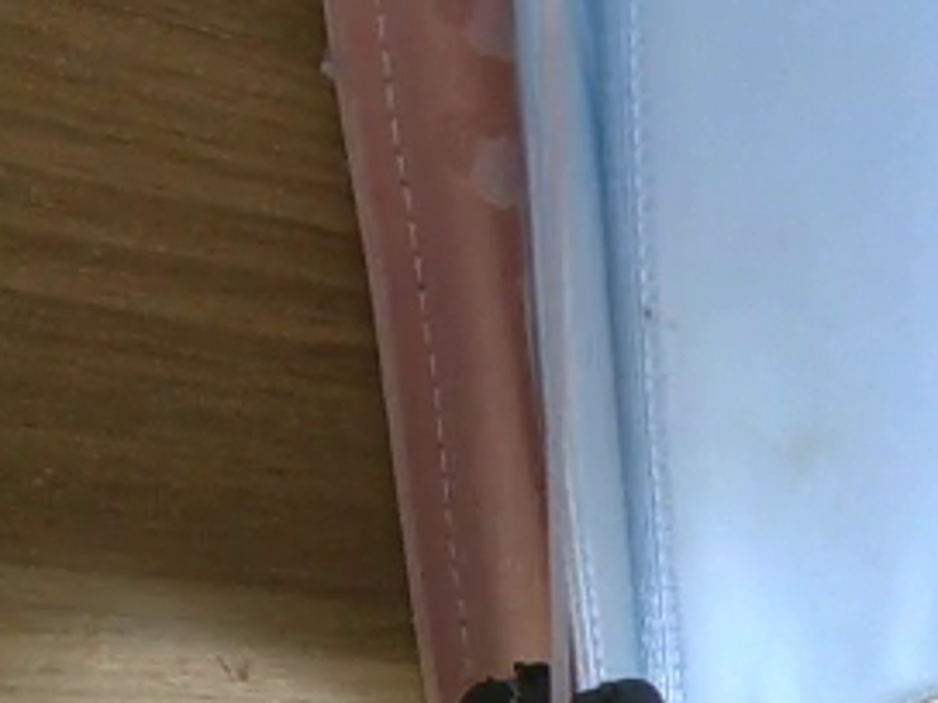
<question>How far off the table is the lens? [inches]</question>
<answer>4.5 inches</answer>
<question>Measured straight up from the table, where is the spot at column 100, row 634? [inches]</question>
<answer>0.0 inches</answer>
